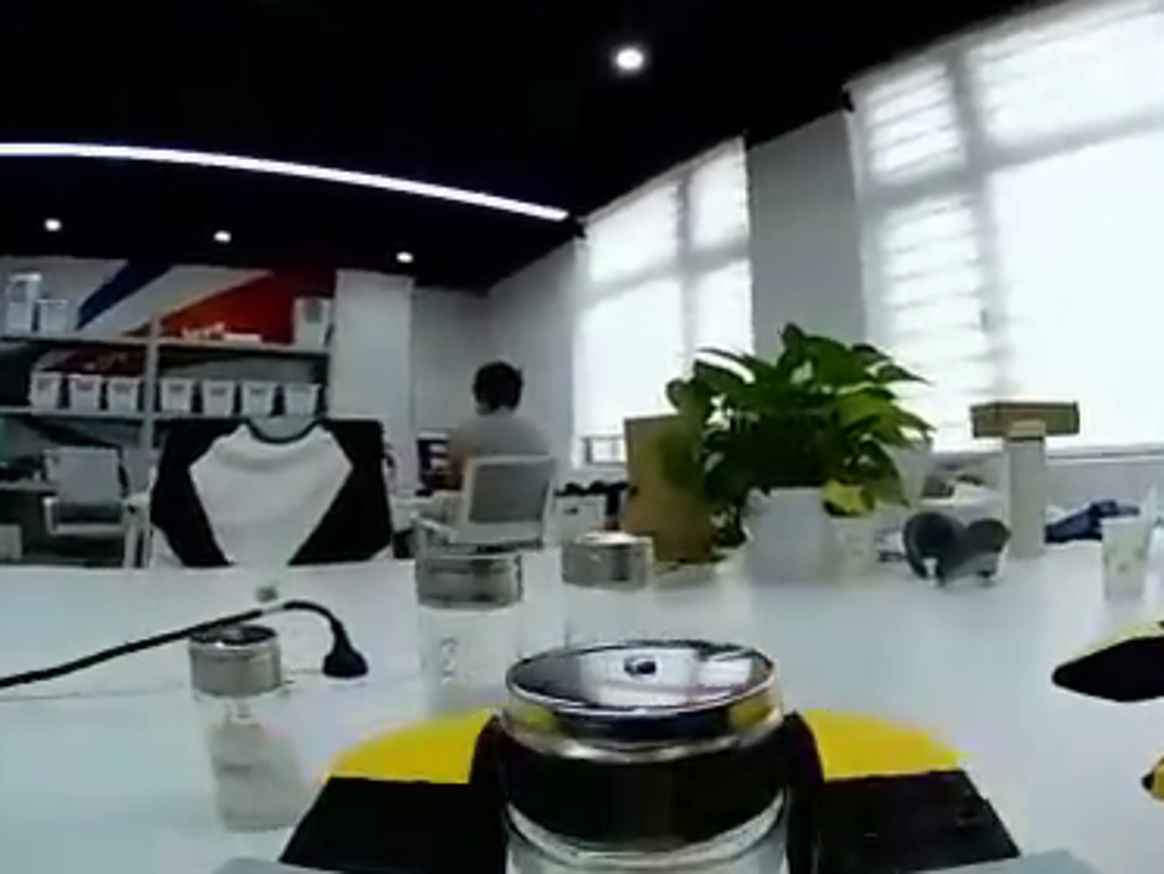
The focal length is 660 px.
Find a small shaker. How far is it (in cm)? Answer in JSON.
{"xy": [606, 566], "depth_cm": 35.2}
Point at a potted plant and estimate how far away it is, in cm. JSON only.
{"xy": [800, 432], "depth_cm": 87.2}
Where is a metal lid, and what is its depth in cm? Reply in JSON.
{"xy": [619, 700], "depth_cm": 8.9}
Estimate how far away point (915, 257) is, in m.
2.447
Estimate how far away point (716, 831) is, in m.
0.082
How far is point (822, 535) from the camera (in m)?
0.865
